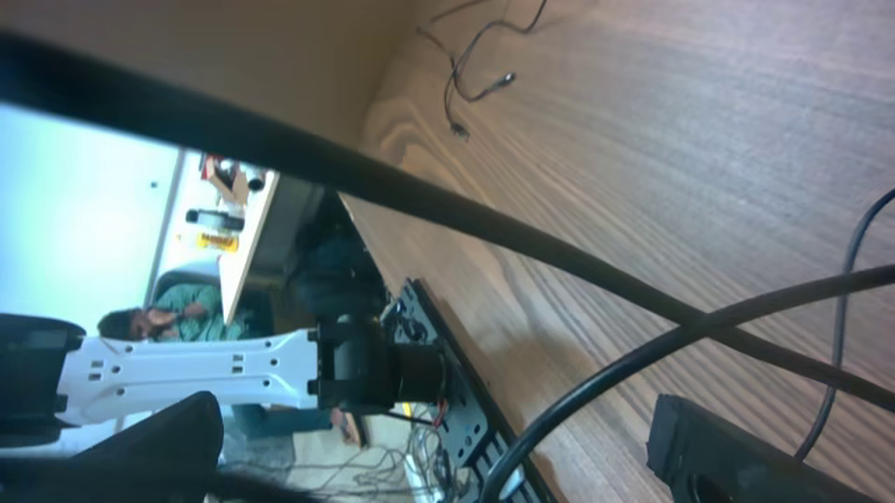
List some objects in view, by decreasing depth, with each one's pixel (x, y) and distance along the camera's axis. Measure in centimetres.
1. yellow container: [203, 241], 219.7 cm
2. black office chair: [334, 275], 216.0 cm
3. brown cardboard box: [237, 193], 206.6 cm
4. thin black cable: [453, 83], 63.1 cm
5. thin black cable: [841, 312], 24.6 cm

